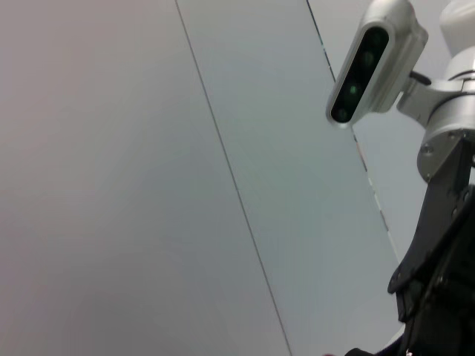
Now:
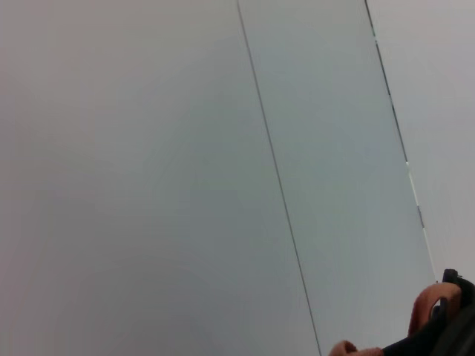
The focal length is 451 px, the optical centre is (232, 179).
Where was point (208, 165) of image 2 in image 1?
[164, 187]
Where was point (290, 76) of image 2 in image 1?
[242, 91]
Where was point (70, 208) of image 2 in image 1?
[18, 246]
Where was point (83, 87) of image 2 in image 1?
[25, 120]
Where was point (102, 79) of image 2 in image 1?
[45, 109]
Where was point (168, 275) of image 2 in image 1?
[130, 306]
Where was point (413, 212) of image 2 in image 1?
[376, 215]
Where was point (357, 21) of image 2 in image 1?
[304, 33]
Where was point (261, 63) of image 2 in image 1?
[212, 81]
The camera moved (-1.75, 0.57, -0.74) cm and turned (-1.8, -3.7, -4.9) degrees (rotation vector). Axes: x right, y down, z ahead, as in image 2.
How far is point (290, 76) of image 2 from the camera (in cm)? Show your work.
Match in image 1: (242, 91)
Lens distortion: small
Without the rotation = (242, 91) rotated by (1.8, 3.7, 4.9) degrees = (280, 78)
Disparity in x = 280 - 290 = -10 px
Pixels from centre = 280 - 232 = 48 px
Depth = (focal length * move right - pixels from centre * move ahead) / disparity = (451 * (-1.75) - 48 * (-0.74)) / (-10) = (-789.25 - (-35.52)) / (-10) = -753.73 / (-10) = 75.4 cm
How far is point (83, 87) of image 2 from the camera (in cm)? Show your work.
Match in image 1: (25, 120)
Lens distortion: small
Without the rotation = (25, 120) rotated by (1.8, 3.7, 4.9) degrees = (65, 91)
Disparity in x = 65 - 83 = -18 px
Pixels from centre = 65 - 232 = -167 px
Depth = (focal length * move right - pixels from centre * move ahead) / disparity = (451 * (-1.75) - (-167) * (-0.74)) / (-18) = (-789.25 - 123.58) / (-18) = -912.83 / (-18) = 50.7 cm
